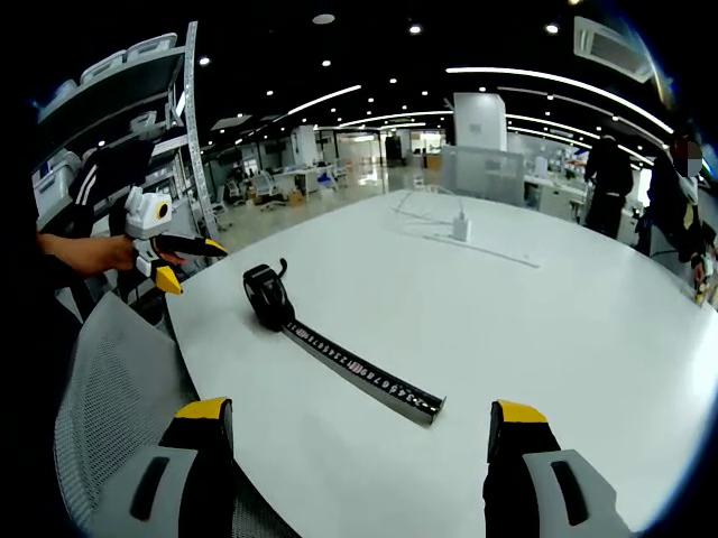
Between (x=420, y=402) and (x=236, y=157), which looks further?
(x=236, y=157)

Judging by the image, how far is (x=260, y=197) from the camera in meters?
4.328

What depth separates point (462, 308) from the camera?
33.3cm

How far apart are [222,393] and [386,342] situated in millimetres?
219

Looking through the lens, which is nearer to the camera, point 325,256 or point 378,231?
point 325,256

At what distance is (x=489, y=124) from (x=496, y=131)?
0.187 meters

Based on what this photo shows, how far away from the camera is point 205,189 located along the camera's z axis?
851 mm

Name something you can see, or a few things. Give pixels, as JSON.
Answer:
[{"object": "grey mesh chair", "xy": [113, 382]}]

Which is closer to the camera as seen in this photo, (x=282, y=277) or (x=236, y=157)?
(x=282, y=277)

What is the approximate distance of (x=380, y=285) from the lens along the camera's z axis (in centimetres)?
40.8

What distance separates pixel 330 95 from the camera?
11.943 feet

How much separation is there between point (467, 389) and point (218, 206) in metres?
5.266

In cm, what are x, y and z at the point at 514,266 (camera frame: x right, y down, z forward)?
(32.1, -4.3, 42.5)

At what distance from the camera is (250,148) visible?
4.567m

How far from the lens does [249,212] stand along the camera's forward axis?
13.119 feet

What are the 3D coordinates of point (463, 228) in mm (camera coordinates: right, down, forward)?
(244, -139, 518)

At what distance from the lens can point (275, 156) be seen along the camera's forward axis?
16.035 feet

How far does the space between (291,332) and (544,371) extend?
1.111 feet
